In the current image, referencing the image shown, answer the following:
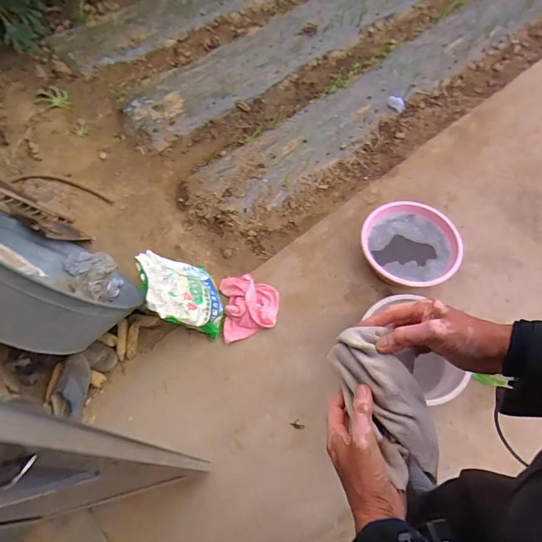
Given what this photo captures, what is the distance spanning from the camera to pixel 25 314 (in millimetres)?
1095

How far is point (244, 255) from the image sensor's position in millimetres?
1683

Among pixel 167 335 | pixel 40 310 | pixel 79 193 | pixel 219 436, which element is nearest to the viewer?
pixel 40 310

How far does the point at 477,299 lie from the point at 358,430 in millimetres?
1300

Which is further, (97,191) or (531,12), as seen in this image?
(531,12)

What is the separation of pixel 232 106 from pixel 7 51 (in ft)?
4.354

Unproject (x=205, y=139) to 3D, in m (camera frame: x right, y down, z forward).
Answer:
(-0.338, -0.680, 2.054)

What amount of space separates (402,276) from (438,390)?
0.413 m

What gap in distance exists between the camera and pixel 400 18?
2265mm

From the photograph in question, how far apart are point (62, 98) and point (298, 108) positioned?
4.256 feet

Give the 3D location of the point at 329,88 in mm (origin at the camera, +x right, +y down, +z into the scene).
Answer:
(316, -984, 2144)

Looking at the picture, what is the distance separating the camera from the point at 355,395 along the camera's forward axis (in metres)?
0.492

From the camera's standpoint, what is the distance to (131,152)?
2016 mm

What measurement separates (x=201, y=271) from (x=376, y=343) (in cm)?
112.2

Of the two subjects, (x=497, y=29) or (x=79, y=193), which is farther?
(x=497, y=29)

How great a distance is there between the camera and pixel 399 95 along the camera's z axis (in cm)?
205.5

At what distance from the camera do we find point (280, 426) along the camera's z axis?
134.0 centimetres

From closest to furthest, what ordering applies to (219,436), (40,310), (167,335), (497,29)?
(40,310) < (219,436) < (167,335) < (497,29)

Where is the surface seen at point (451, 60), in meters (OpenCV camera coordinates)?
(0.962, -1.121, 2.118)

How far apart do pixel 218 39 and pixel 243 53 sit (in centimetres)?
35.7

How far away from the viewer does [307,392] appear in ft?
4.594

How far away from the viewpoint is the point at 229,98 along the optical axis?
84.76 inches

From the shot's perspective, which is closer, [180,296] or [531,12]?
[180,296]
